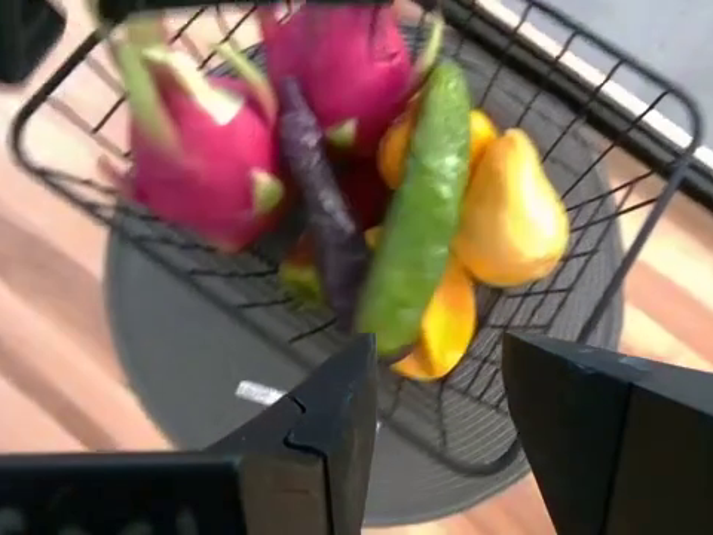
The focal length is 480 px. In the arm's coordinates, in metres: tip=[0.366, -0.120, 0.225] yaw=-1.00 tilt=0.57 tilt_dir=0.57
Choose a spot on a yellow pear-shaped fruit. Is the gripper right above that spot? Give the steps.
Yellow pear-shaped fruit: pixel (511, 208)
Going straight down, the gripper lands at: (416, 366)
Offset right in the image ≈ 0.055 m
Offset up in the image ≈ 0.089 m
Image right, in the arm's axes = (cos(yaw), sin(yaw)) = (cos(-1.00), sin(-1.00)) = (0.540, -0.841)
Image up, in the arm's axes = (-sin(yaw), cos(yaw)) = (0.841, 0.540)
Move = offset right × image right + offset up × image up = 0.055 × (0.540, -0.841) + 0.089 × (0.841, 0.540) = (0.105, 0.002) m
New position = tip + move = (0.366, -0.120) + (0.105, 0.002) = (0.471, -0.118) m
Length of the move = √(0.105² + 0.002²) = 0.105 m
Lined up (within 0.02 m)? 0.105 ≥ 0.02, so no
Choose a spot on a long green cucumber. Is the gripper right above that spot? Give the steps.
Long green cucumber: pixel (416, 208)
Going straight down, the gripper lands at: (416, 366)
Offset right in the image ≈ -0.002 m
Offset up in the image ≈ 0.081 m
Image right, in the arm's axes = (cos(yaw), sin(yaw)) = (cos(-1.00), sin(-1.00)) = (0.540, -0.841)
Image up, in the arm's axes = (-sin(yaw), cos(yaw)) = (0.841, 0.540)
Move = offset right × image right + offset up × image up = -0.002 × (0.540, -0.841) + 0.081 × (0.841, 0.540) = (0.067, 0.045) m
New position = tip + move = (0.366, -0.120) + (0.067, 0.045) = (0.433, -0.075) m
Length of the move = √(0.067² + 0.045²) = 0.081 m
Lined up (within 0.02 m)? 0.081 ≥ 0.02, so no
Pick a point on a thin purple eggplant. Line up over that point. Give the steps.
Thin purple eggplant: pixel (323, 208)
Going straight down, the gripper lands at: (416, 366)
Offset right in the image ≈ -0.051 m
Offset up in the image ≈ 0.080 m
Image right, in the arm's axes = (cos(yaw), sin(yaw)) = (cos(-1.00), sin(-1.00)) = (0.540, -0.841)
Image up, in the arm's axes = (-sin(yaw), cos(yaw)) = (0.841, 0.540)
Move = offset right × image right + offset up × image up = -0.051 × (0.540, -0.841) + 0.080 × (0.841, 0.540) = (0.040, 0.086) m
New position = tip + move = (0.366, -0.120) + (0.040, 0.086) = (0.406, -0.034) m
Length of the move = √(0.040² + 0.086²) = 0.095 m
Lined up before moving (within 0.02 m)? 0.095 ≥ 0.02, so no
